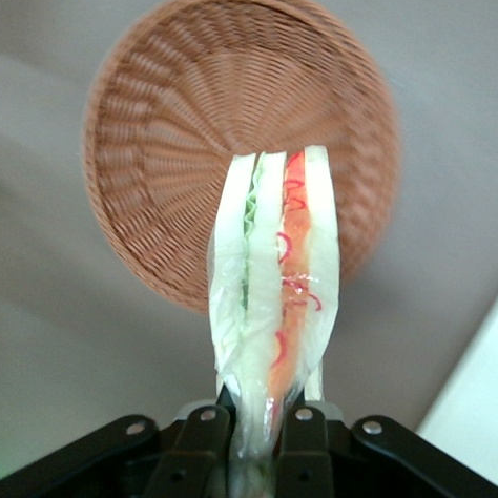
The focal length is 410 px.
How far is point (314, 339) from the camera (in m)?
0.14
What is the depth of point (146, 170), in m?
0.42
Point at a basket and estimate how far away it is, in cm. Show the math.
Location: (220, 77)
Opposite edges: (87, 176), (393, 109)
Size in pixels = √((393 − 87)² + (176 − 109)²) = 313 px
True size ≈ 28.9 cm
Distance = focal length × true size ÷ size in pixels = 410 × 28.9 ÷ 313 = 37.9 cm
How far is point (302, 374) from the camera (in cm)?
13.2
